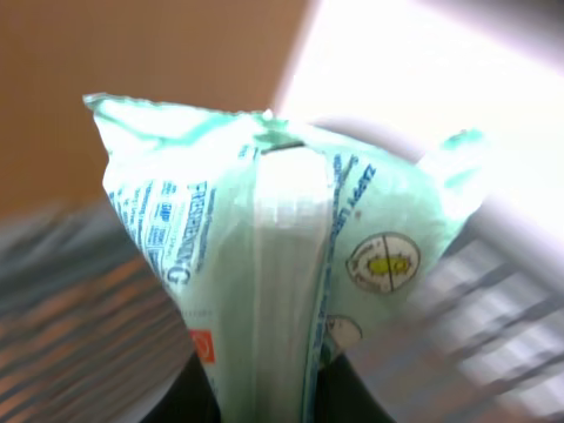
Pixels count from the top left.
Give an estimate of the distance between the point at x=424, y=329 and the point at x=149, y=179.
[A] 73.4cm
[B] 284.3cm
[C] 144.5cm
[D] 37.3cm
D
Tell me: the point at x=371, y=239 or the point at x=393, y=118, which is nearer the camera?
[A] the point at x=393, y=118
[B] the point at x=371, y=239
B
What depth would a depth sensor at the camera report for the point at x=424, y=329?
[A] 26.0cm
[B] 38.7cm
B
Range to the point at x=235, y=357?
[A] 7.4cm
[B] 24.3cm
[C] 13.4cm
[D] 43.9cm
A
